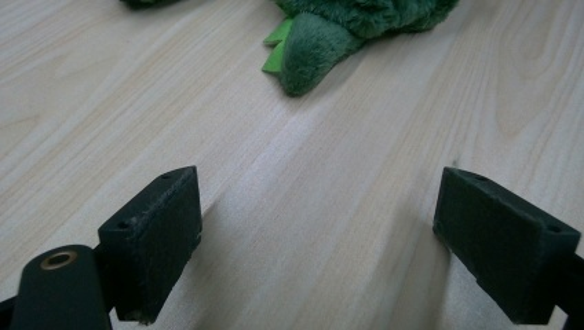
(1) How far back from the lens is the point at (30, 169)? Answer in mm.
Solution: about 113 mm
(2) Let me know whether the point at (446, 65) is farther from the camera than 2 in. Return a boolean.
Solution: true
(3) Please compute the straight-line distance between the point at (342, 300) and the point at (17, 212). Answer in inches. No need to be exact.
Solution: about 5 in
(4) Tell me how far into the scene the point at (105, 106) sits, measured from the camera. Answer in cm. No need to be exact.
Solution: about 13 cm
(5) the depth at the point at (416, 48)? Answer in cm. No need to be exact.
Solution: about 15 cm
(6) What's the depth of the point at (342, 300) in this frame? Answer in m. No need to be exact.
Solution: about 0.09 m
